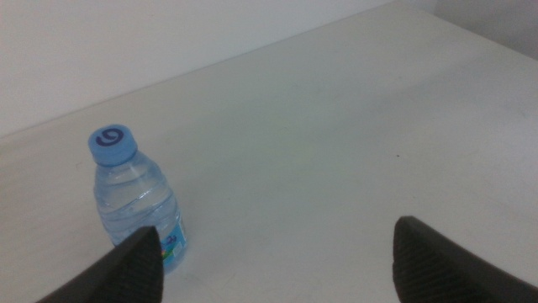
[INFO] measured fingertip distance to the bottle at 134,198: 21.5 centimeters
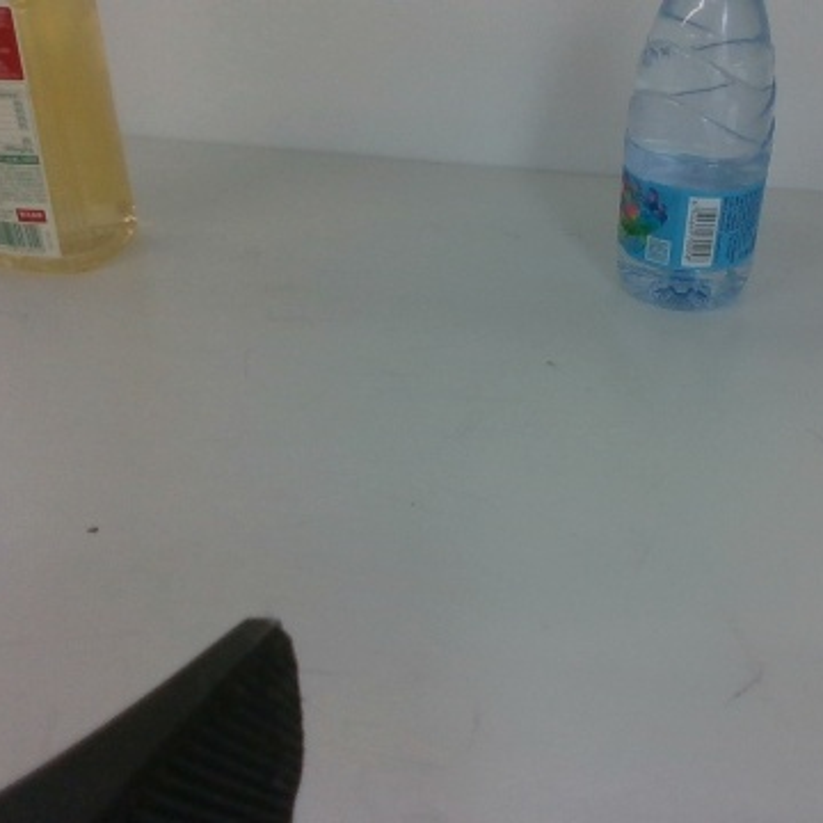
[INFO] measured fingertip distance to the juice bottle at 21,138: 41.9 centimeters
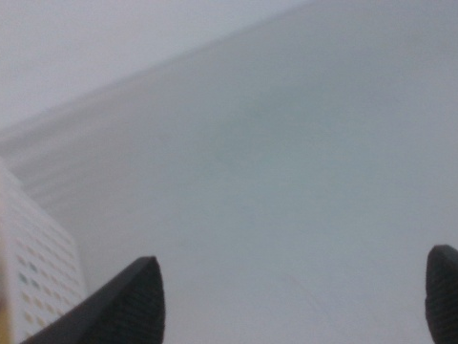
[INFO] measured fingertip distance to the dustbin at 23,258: 29.3 centimeters
